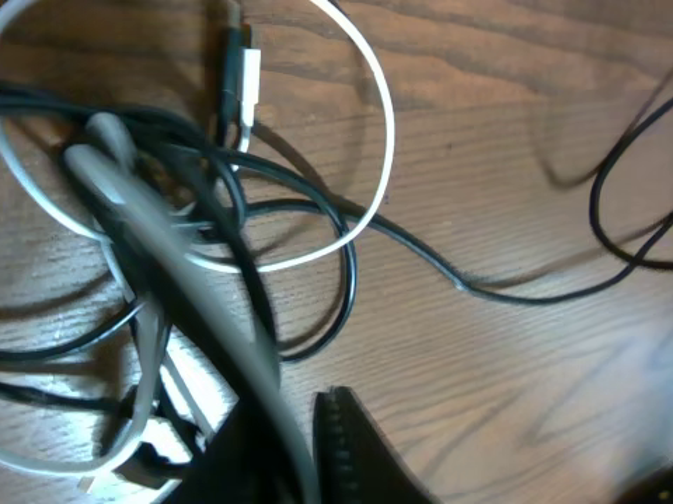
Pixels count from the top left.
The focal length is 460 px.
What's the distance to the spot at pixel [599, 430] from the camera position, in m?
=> 0.378 meters
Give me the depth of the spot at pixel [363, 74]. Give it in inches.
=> 6.8 inches
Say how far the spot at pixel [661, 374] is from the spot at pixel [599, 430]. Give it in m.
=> 0.079 meters
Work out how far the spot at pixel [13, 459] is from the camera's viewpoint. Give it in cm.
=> 14.8 centimeters
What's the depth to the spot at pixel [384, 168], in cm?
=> 18.7 centimeters
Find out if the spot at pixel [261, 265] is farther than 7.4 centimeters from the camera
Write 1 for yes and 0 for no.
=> 1
